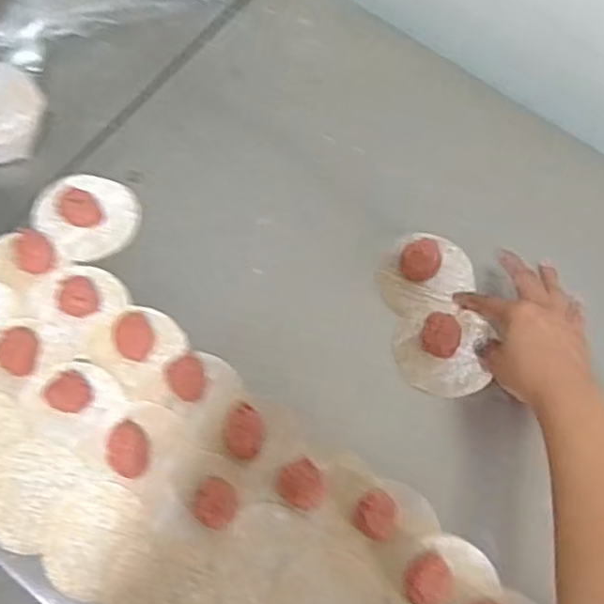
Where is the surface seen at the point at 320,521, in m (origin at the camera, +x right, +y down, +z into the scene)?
(0.014, 0.171, 0.493)

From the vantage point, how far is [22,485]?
49.7 cm

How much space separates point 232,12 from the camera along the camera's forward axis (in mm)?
709

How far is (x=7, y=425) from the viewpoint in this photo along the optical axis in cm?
51.9

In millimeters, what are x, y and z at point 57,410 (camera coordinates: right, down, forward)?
(-199, 90, 524)

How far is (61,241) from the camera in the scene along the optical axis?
1.923ft

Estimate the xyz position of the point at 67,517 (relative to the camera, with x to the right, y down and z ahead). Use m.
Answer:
(-0.182, 0.169, 0.492)

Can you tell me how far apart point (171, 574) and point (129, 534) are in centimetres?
4.5

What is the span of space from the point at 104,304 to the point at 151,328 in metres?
0.05

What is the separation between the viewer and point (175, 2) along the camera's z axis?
0.68 meters

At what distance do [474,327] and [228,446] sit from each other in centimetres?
23.2

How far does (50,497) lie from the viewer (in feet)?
1.63

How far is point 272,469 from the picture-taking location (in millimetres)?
518

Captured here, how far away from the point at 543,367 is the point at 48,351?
1.256 feet

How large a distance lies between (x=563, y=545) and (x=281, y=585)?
0.21 m

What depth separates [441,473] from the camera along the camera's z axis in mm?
597

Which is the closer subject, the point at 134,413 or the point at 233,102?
the point at 134,413

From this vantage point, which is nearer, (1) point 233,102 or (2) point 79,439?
(2) point 79,439

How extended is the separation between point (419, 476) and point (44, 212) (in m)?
0.41

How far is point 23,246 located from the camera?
1.889ft
